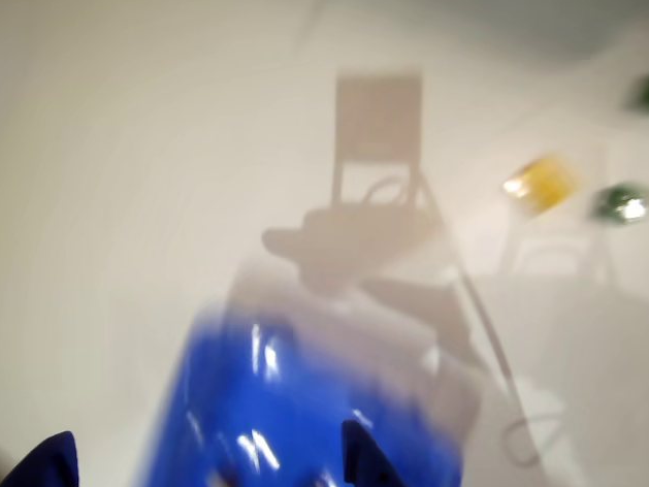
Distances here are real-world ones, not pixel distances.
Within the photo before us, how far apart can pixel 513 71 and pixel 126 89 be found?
0.25m

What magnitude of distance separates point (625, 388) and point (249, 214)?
23.4 centimetres

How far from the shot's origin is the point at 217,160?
237 mm

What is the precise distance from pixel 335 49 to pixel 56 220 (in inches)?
9.26

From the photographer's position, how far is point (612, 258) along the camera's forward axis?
189 mm

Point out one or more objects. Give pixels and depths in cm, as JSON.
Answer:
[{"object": "yellow lego", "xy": [540, 182], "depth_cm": 19.7}]

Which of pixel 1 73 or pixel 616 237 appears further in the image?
pixel 1 73

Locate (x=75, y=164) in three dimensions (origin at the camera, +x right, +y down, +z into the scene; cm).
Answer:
(-18.1, -5.7, 26.1)

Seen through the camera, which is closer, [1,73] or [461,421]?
[461,421]

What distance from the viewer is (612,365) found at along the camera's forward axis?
0.619 ft

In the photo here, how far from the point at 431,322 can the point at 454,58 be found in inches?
5.96

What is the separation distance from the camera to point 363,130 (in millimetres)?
216

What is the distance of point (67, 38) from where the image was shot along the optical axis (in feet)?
0.87

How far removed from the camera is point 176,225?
0.24 meters

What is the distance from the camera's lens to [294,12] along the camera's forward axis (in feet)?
0.74

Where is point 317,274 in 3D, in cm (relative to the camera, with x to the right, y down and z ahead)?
(-0.5, 2.0, 22.4)

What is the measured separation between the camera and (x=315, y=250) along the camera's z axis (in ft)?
0.73
